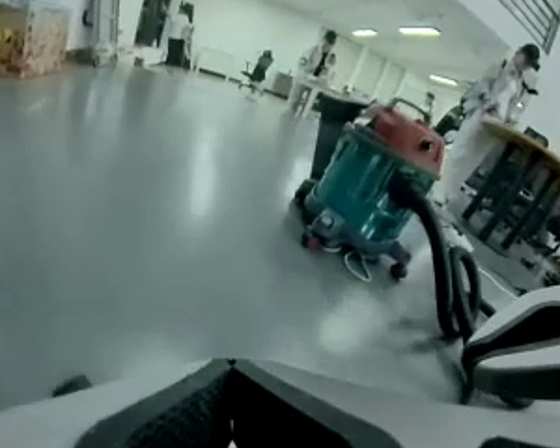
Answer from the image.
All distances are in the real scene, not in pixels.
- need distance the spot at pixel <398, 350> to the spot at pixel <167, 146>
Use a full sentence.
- The actual distance between the spot at pixel <398, 350> and the spot at pixel <167, 146> is close to 106 cm.
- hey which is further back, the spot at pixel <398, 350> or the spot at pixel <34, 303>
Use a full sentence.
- Of the spot at pixel <398, 350> and the spot at pixel <34, 303>, the one sitting further away is the spot at pixel <398, 350>.
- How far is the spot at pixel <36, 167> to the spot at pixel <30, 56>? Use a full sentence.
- In the real scene, the spot at pixel <36, 167> and the spot at pixel <30, 56> are separated by 139 cm, point to point.
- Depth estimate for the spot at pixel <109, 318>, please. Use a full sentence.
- The camera is separated from the spot at pixel <109, 318> by 38 cm.
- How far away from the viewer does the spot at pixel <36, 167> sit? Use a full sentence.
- The camera sees the spot at pixel <36, 167> at a depth of 60 cm.
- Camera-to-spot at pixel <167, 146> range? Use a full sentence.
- In this image, the depth of the spot at pixel <167, 146> is roughly 107 cm.
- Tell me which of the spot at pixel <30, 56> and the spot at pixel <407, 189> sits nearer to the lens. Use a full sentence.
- Comparing the spot at pixel <30, 56> with the spot at pixel <407, 189>, the nearer to the camera is the spot at pixel <407, 189>.
